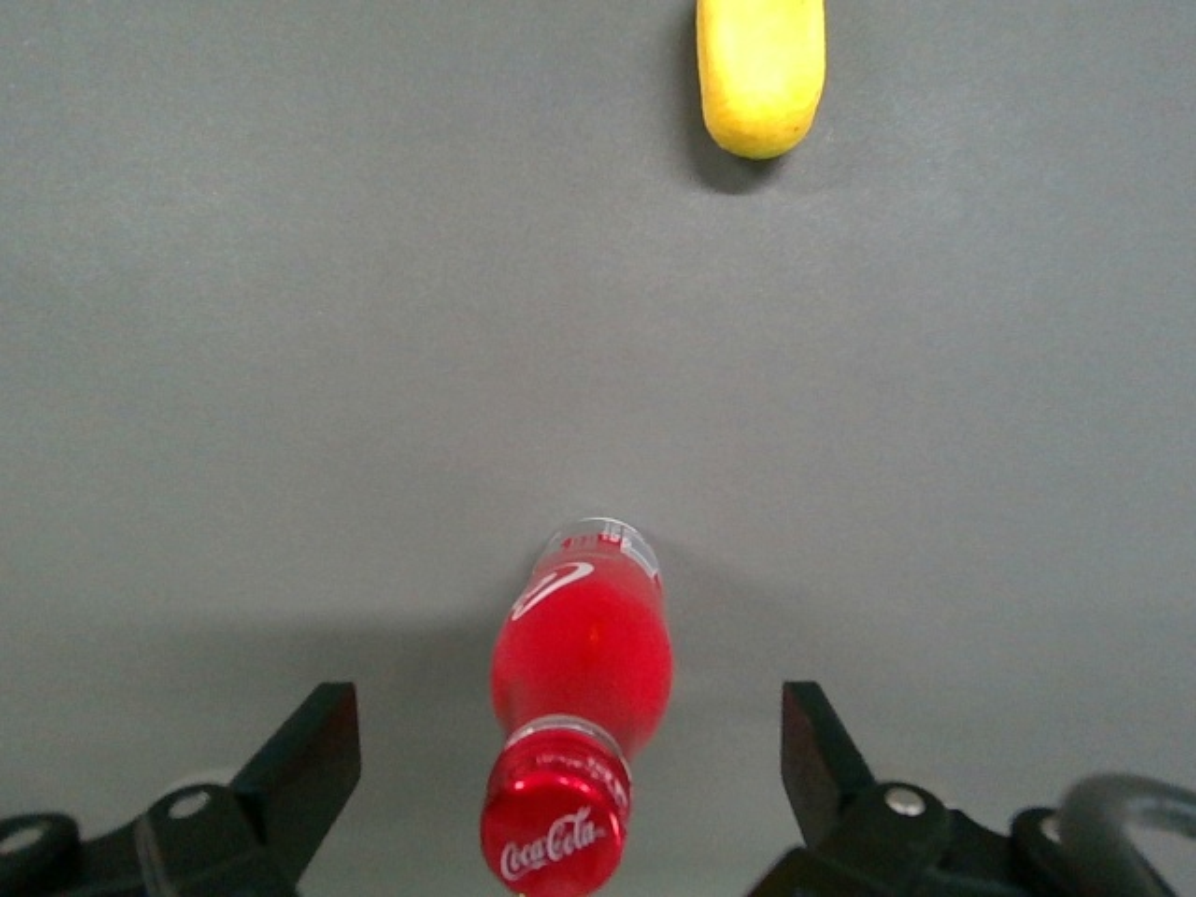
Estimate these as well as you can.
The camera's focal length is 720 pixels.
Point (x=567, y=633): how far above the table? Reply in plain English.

Its height is 13.1cm.

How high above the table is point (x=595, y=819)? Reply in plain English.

It's 18.9cm up.

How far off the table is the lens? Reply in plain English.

The camera is at 31.2cm.

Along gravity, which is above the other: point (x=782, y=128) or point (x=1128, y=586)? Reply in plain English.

It's point (x=782, y=128).

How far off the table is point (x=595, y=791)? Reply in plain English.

It's 18.8cm up.

